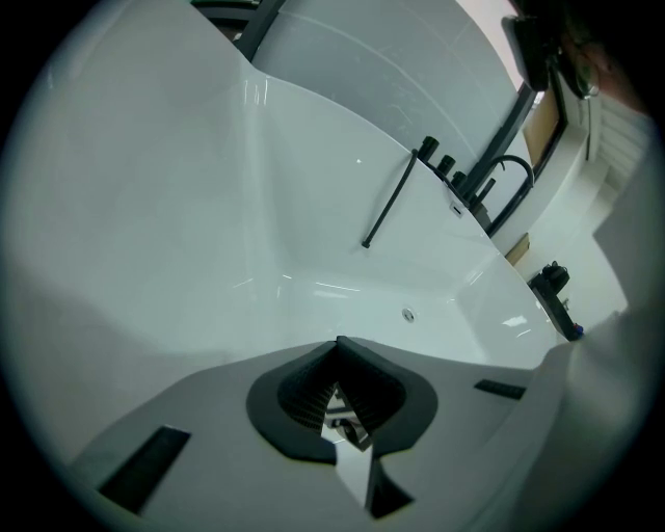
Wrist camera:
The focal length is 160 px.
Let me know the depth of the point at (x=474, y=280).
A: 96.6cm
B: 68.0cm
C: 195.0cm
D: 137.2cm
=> B
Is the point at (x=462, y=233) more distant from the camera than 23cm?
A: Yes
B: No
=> A
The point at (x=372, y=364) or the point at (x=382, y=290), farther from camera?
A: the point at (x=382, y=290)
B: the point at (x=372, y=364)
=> A
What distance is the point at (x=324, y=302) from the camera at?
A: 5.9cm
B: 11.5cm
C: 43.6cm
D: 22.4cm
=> C
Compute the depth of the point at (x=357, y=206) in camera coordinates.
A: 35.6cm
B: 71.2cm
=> A
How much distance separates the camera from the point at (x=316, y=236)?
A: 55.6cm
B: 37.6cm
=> B
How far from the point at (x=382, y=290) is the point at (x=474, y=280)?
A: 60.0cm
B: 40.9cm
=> A
